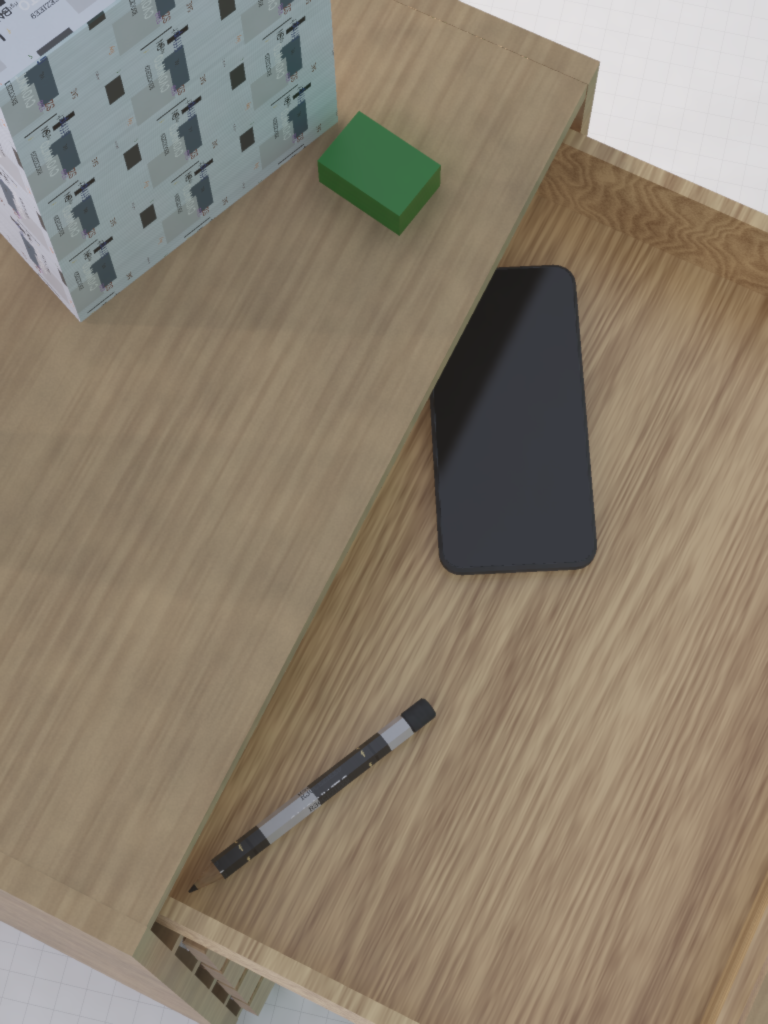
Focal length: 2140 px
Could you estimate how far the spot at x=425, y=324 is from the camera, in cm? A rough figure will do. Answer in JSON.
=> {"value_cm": 92}
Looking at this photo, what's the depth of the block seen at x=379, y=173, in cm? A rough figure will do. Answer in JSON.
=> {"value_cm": 92}
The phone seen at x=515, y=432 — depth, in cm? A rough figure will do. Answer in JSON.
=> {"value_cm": 100}
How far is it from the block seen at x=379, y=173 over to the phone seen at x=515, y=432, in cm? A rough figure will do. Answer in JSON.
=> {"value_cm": 15}
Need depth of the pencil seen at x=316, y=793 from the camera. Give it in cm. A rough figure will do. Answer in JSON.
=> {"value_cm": 94}
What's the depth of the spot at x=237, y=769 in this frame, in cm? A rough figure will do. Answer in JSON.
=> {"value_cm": 96}
